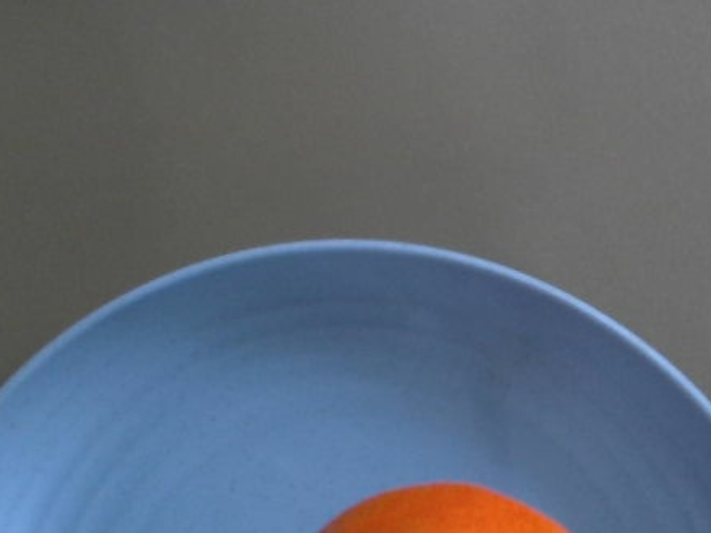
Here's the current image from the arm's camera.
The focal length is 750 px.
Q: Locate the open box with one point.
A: not found
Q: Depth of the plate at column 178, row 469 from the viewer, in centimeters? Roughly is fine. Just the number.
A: 20
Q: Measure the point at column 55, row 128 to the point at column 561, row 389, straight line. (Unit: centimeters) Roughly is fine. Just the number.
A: 16
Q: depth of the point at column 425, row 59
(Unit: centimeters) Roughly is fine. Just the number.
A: 21
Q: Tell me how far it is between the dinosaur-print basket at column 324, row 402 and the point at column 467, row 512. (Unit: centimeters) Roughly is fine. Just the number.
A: can't see any dinosaur-print basket
